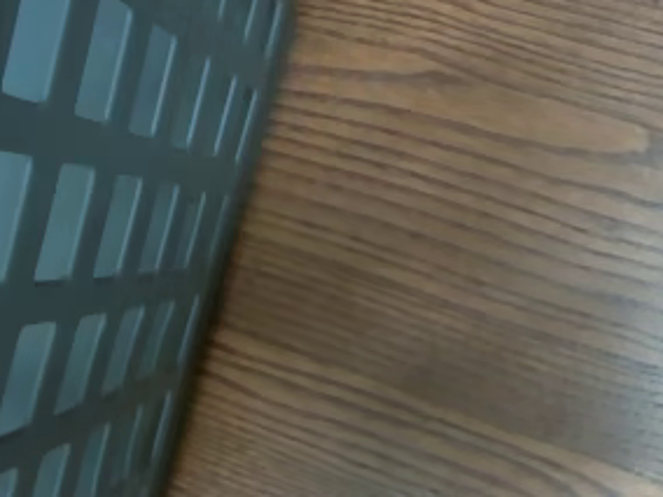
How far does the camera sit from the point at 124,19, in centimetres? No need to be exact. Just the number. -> 17
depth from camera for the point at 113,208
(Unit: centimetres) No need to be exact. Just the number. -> 19
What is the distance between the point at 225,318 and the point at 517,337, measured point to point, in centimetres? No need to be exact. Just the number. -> 12
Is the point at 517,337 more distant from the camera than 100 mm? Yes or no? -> Yes.
